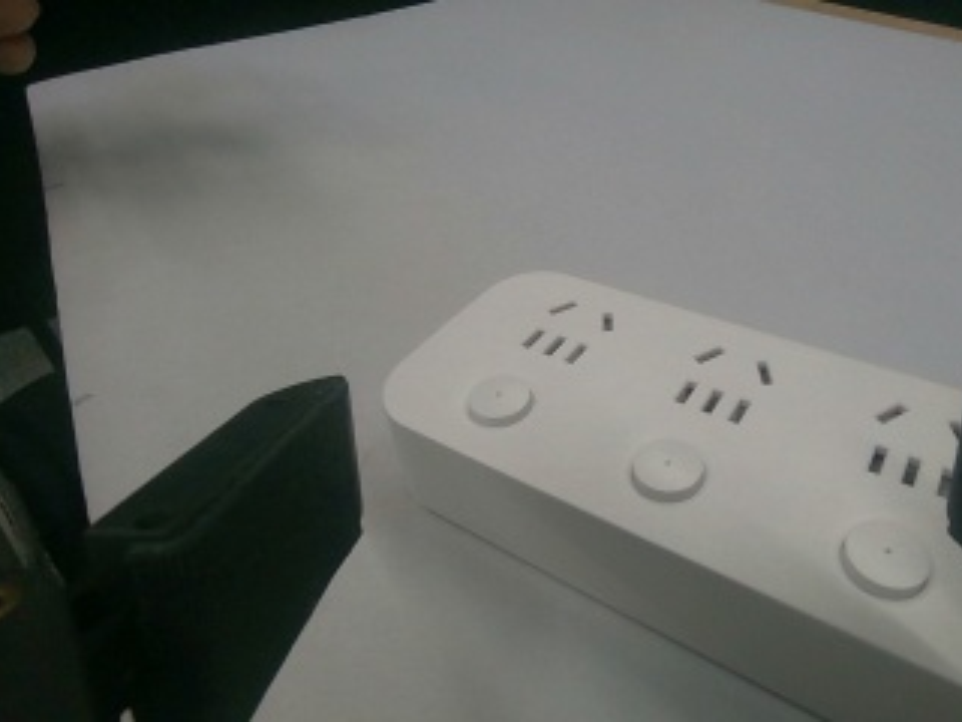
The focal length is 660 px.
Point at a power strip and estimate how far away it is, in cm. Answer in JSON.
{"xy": [701, 464], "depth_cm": 13.0}
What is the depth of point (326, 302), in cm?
23.7
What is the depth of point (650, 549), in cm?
12.1
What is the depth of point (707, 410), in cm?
14.3
